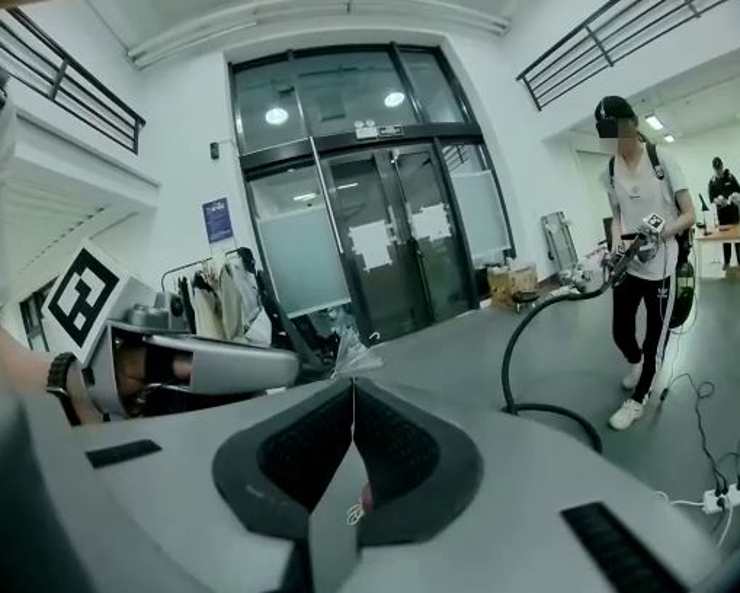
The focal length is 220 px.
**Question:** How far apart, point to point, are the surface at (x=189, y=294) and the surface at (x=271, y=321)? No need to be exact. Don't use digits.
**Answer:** Eighty-three centimetres

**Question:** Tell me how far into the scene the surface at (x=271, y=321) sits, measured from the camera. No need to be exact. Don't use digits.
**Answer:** Two hundred four centimetres

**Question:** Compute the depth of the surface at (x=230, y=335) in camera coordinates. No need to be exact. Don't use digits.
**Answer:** One hundred seventy centimetres

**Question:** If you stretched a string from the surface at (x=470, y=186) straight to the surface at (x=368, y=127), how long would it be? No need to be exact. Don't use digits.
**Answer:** One hundred seventy-two centimetres

